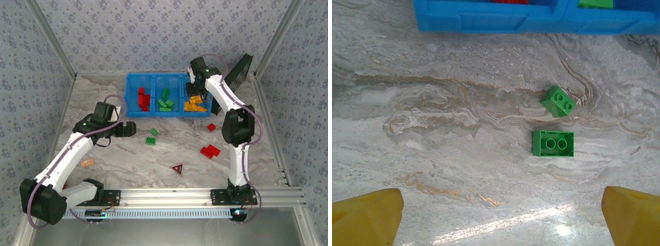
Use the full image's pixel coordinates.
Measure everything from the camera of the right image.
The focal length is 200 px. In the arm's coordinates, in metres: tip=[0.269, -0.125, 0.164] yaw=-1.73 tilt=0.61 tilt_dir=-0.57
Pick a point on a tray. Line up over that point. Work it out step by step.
Tray: at (486, 21)
Spot straight below the gripper: (467, 166)
Error right in the picture ~ 0.013 m
Error up in the picture ~ 0.154 m
Picture right, in the arm's axes = (cos(yaw), sin(yaw)) = (cos(-1.73), sin(-1.73)) = (-0.159, -0.987)
Picture up, in the arm's axes = (-sin(yaw), cos(yaw)) = (0.987, -0.159)
Move = error right * picture right + error up * picture up = 0.013 * (-0.159, -0.987) + 0.154 * (0.987, -0.159) = (0.150, -0.037) m
New position = tip + move = (0.269, -0.125) + (0.150, -0.037) = (0.419, -0.162) m
Distance to move = sqrt(0.150**2 + (-0.037)**2) = 0.154 m
Lined up already (within 0.02 m)? 0.154 >= 0.02, so no
